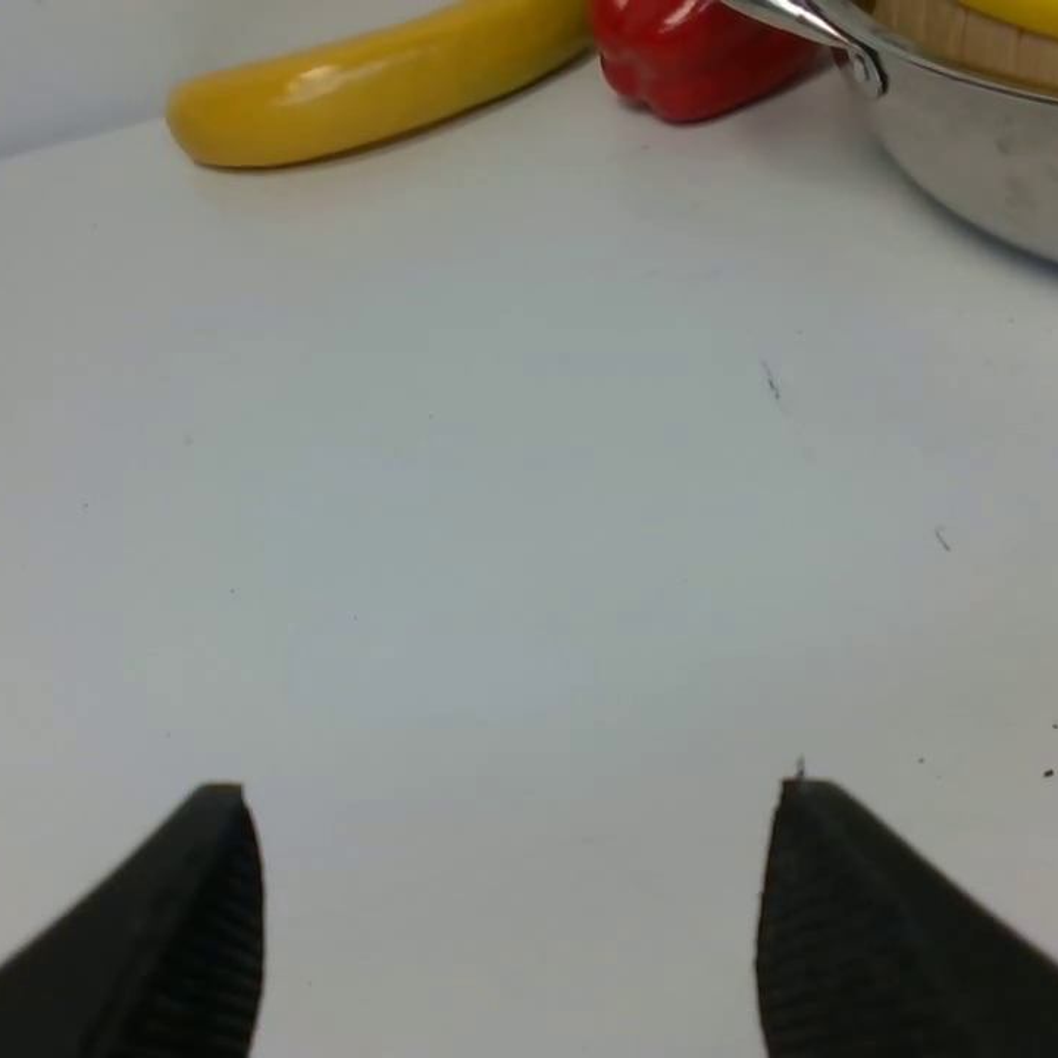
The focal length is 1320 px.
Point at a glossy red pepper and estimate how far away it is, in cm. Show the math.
Location: (694, 60)
Endpoints: (601, 60), (813, 60)
Span in the image = 813 - 601 = 212 px
Actual span: about 7.3 cm
Distance from the camera = focal length * actual span / span in the image = 1320 * 7.3 / 212 = 45.5 cm
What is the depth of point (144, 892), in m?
0.094
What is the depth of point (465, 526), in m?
0.343
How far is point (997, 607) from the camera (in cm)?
29.5
